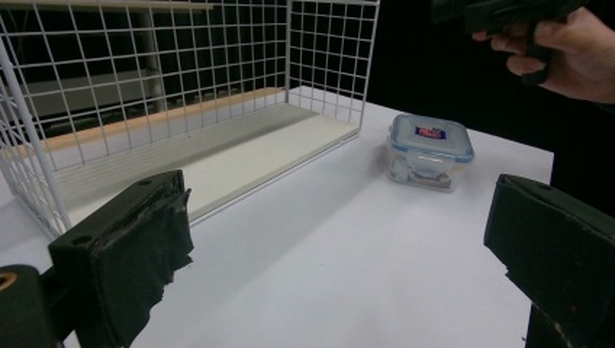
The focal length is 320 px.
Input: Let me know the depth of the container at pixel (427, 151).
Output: Depth: 13.7 in.
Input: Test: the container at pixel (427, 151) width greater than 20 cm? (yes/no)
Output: no
